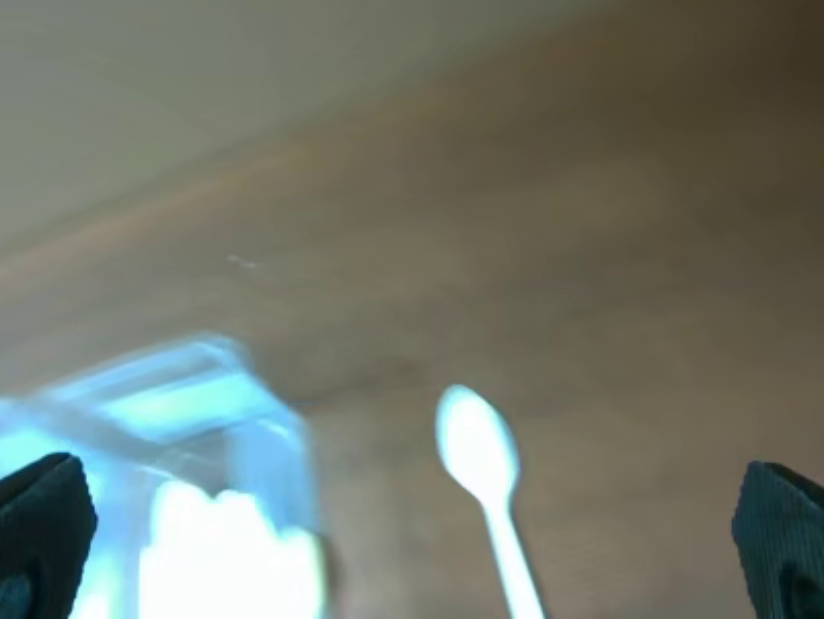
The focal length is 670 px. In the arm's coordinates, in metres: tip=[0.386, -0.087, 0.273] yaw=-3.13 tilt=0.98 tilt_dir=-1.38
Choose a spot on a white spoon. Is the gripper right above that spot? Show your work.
White spoon: at (475, 445)
Going straight down, the gripper lands at: (559, 595)
Error right in the image ≈ -0.040 m
Error up in the image ≈ 0.076 m
Image right, in the arm's axes = (cos(yaw), sin(yaw)) = (cos(-3.13), sin(-3.13)) = (-1.000, -0.012)
Image up, in the arm's axes = (-sin(yaw), cos(yaw)) = (0.012, -1.000)
Move = error right * image right + error up * image up = -0.040 * (-1.000, -0.012) + 0.076 * (0.012, -1.000) = (0.041, -0.076) m
Target = tip + move = (0.386, -0.087) + (0.041, -0.076) = (0.427, -0.163) m
Distance to move = sqrt(0.041^2 + (-0.076)^2) = 0.086 m
Lined up (within 0.02 m)? 0.086 >= 0.02, so no
